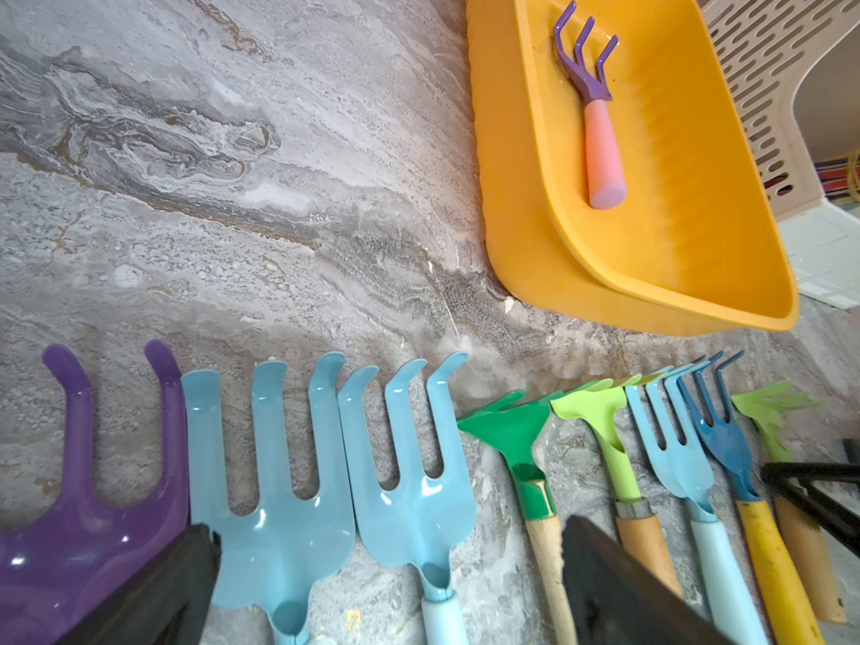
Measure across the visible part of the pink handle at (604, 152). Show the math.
True size ≈ 9.5 cm
Edges: (600, 99), (609, 208)
Apparent size = √((609 - 600)² + (208 - 99)²) = 109 px
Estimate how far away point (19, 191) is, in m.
0.151
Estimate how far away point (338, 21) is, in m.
0.250
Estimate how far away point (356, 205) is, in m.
0.214
